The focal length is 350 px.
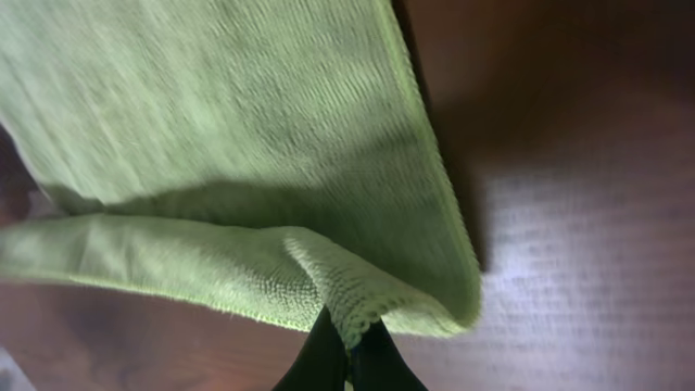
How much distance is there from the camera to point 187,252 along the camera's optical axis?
0.550 ft

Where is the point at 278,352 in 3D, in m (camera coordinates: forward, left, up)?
(0.199, 0.037, -0.090)

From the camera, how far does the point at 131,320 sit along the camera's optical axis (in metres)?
0.292

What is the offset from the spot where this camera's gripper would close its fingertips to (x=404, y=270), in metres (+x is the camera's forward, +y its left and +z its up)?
(0.030, -0.021, 0.008)

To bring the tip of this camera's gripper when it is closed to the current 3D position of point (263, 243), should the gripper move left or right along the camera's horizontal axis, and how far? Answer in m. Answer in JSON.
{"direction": "left", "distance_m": 0.032}

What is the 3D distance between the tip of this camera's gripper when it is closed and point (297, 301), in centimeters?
3.5

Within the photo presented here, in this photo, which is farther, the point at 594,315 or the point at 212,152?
the point at 212,152

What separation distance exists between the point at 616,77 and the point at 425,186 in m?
0.053

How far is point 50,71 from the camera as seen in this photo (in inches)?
7.46

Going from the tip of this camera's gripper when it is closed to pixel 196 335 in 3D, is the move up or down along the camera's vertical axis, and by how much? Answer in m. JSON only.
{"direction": "down", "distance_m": 0.063}

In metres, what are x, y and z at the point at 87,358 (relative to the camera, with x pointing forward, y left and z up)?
(0.420, 0.309, -0.199)

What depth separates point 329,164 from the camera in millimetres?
121

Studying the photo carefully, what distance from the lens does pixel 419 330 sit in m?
0.127

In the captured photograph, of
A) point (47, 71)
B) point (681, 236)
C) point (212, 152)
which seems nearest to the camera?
point (681, 236)

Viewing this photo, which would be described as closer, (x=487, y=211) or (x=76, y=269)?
(x=487, y=211)

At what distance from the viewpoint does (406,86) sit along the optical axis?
99 millimetres

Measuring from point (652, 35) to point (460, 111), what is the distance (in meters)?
0.042

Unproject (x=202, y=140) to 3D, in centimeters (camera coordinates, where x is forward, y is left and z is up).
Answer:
(14.9, 6.0, 2.3)

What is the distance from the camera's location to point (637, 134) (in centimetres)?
8.1

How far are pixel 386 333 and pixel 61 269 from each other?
0.926 ft

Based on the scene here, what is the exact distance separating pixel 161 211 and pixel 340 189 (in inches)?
4.67

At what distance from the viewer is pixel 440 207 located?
0.109 m

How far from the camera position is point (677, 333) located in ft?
0.309

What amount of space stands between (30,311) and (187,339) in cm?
37.3

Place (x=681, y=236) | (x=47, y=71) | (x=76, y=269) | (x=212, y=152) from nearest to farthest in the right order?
(x=681, y=236) < (x=212, y=152) < (x=47, y=71) < (x=76, y=269)

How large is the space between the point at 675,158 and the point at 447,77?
0.181ft

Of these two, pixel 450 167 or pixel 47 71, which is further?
pixel 47 71
